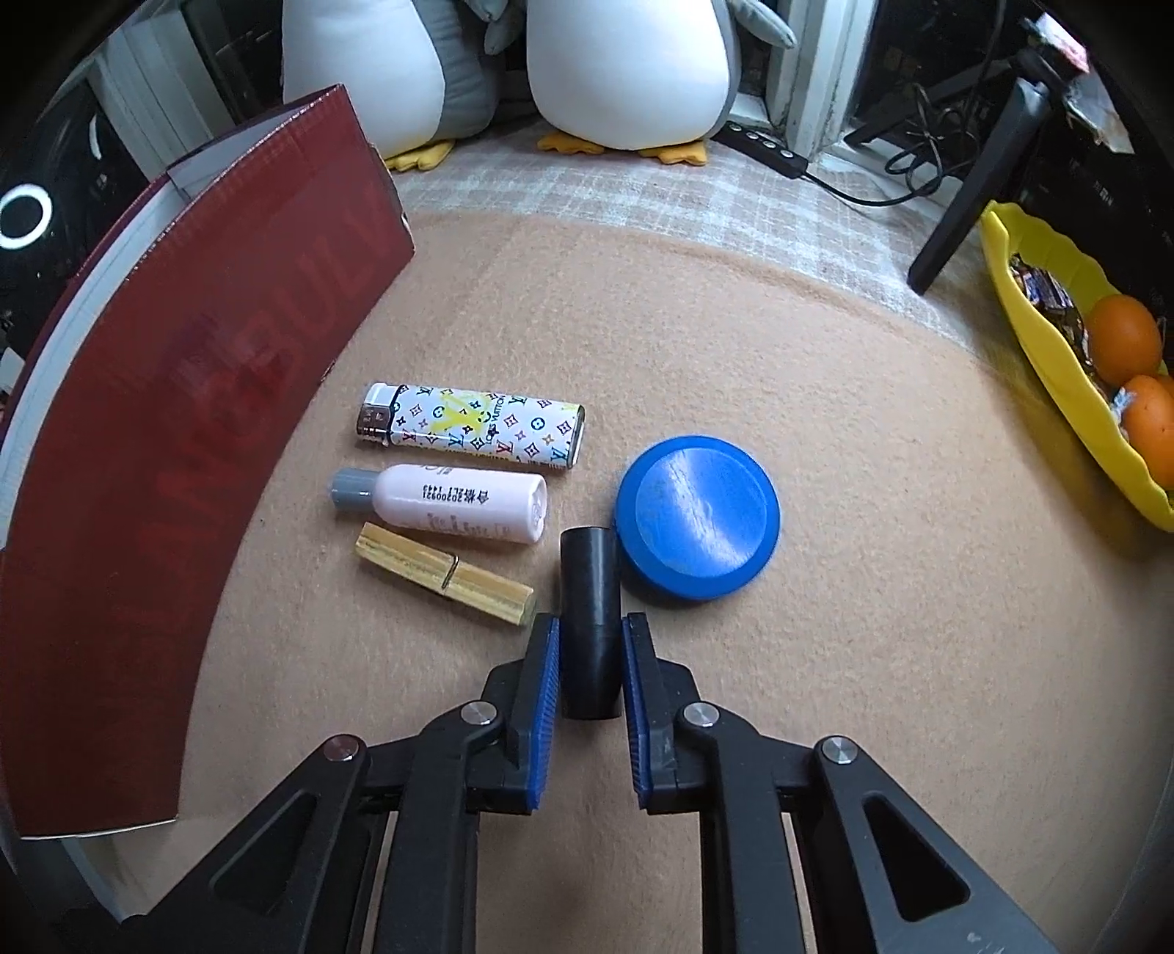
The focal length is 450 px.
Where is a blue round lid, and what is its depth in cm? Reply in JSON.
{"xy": [698, 518], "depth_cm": 12.4}
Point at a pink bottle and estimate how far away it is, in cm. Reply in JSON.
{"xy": [448, 503], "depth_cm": 12.4}
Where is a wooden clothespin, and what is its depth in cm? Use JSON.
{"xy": [445, 574], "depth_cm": 12.5}
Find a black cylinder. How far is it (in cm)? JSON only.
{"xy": [589, 588], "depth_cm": 11.7}
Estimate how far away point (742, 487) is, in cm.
12.6
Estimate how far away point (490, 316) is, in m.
0.169
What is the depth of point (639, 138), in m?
0.191
